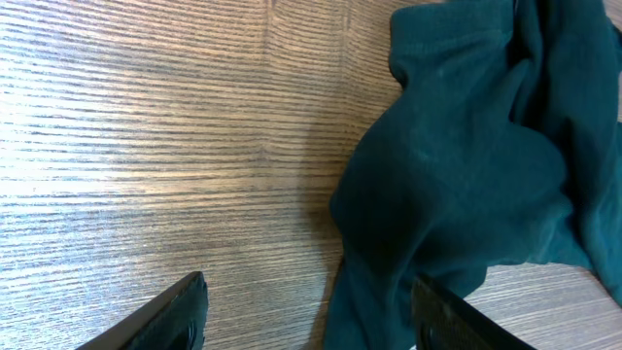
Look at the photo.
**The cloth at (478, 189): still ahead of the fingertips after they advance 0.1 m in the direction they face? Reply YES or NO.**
NO

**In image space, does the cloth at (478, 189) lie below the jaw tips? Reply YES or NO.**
NO

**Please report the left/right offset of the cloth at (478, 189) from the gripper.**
Right: 9.0 cm

